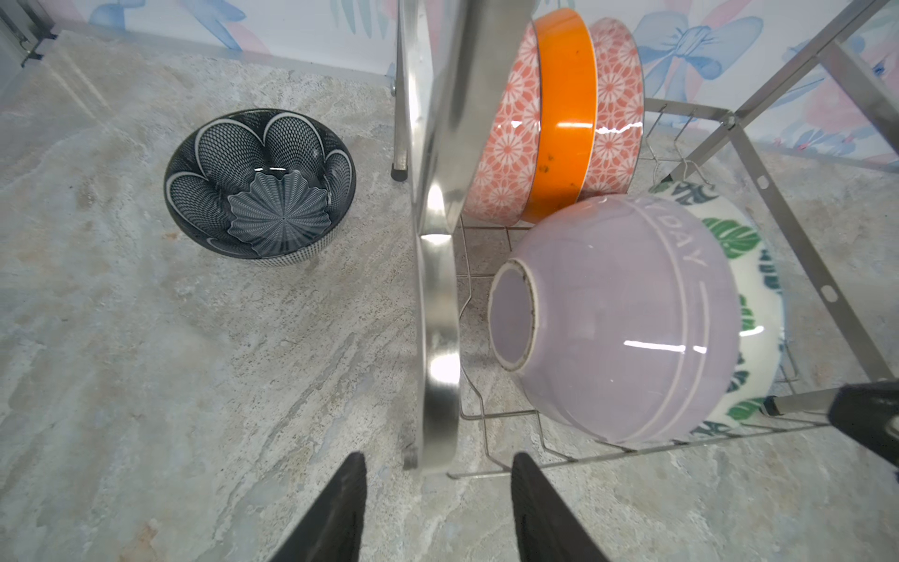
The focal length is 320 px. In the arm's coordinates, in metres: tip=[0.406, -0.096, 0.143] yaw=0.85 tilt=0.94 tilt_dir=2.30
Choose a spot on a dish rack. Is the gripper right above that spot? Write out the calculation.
Dish rack: at (441, 125)
Where the gripper would land: (408, 463)
Offset right in the image ≈ -0.009 m (measured in the arm's xy plane; from this camera angle, the point appears right of the landing spot)
Offset up in the image ≈ 0.063 m
Image right, in the arm's axes = (cos(yaw), sin(yaw)) = (cos(0.85), sin(0.85)) = (0.660, 0.751)
Image up, in the arm's axes = (-sin(yaw), cos(yaw)) = (-0.751, 0.660)
Move = offset right × image right + offset up × image up = -0.009 × (0.660, 0.751) + 0.063 × (-0.751, 0.660) = (-0.053, 0.035) m
Goal = tip + move = (0.406, -0.096) + (-0.053, 0.035) = (0.353, -0.061) m
Distance to move = √((-0.053)² + 0.035²) = 0.064 m
Lined up (within 0.02 m)? 0.064 ≥ 0.02, so no
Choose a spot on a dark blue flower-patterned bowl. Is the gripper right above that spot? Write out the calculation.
Dark blue flower-patterned bowl: at (260, 174)
Where the gripper would land: (408, 463)
Offset right in the image ≈ -0.126 m
Offset up in the image ≈ 0.190 m
Image right, in the arm's axes = (cos(yaw), sin(yaw)) = (cos(0.85), sin(0.85)) = (0.660, 0.751)
Image up, in the arm's axes = (-sin(yaw), cos(yaw)) = (-0.751, 0.660)
Move = offset right × image right + offset up × image up = -0.126 × (0.660, 0.751) + 0.190 × (-0.751, 0.660) = (-0.226, 0.031) m
Goal = tip + move = (0.406, -0.096) + (-0.226, 0.031) = (0.180, -0.065) m
Distance to move = √((-0.226)² + 0.031²) = 0.228 m
Lined up (within 0.02 m)? 0.228 ≥ 0.02, so no
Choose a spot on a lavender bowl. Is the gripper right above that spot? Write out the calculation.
Lavender bowl: at (613, 309)
Where the gripper would land: (408, 463)
Offset right in the image ≈ 0.064 m
Offset up in the image ≈ 0.048 m
Image right, in the arm's axes = (cos(yaw), sin(yaw)) = (cos(0.85), sin(0.85)) = (0.660, 0.751)
Image up, in the arm's axes = (-sin(yaw), cos(yaw)) = (-0.751, 0.660)
Move = offset right × image right + offset up × image up = 0.064 × (0.660, 0.751) + 0.048 × (-0.751, 0.660) = (0.006, 0.080) m
Goal = tip + move = (0.406, -0.096) + (0.006, 0.080) = (0.412, -0.016) m
Distance to move = √(0.006² + 0.080²) = 0.080 m
Lined up (within 0.02 m)? 0.080 ≥ 0.02, so no
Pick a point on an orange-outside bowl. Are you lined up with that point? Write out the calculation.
Orange-outside bowl: at (563, 33)
Where the gripper would land: (408, 463)
Offset right in the image ≈ 0.060 m
Offset up in the image ≈ 0.182 m
Image right, in the arm's axes = (cos(yaw), sin(yaw)) = (cos(0.85), sin(0.85)) = (0.660, 0.751)
Image up, in the arm's axes = (-sin(yaw), cos(yaw)) = (-0.751, 0.660)
Move = offset right × image right + offset up × image up = 0.060 × (0.660, 0.751) + 0.182 × (-0.751, 0.660) = (-0.097, 0.165) m
Goal = tip + move = (0.406, -0.096) + (-0.097, 0.165) = (0.309, 0.069) m
Distance to move = √((-0.097)² + 0.165²) = 0.191 m
Lined up (within 0.02 m)? 0.191 ≥ 0.02, so no
